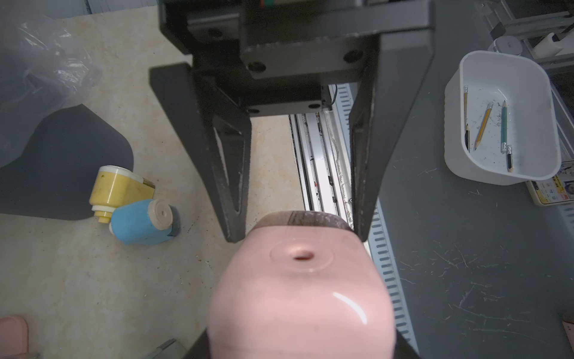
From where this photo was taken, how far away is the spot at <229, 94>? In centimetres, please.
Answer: about 11.3 cm
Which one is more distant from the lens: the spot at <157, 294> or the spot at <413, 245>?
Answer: the spot at <413, 245>
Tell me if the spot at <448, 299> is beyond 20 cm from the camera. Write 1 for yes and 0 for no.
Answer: 1
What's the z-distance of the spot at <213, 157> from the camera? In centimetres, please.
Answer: about 9.2 cm
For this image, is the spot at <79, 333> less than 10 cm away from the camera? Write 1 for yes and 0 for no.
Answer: 0
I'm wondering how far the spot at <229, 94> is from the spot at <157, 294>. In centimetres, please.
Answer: about 28.7 cm
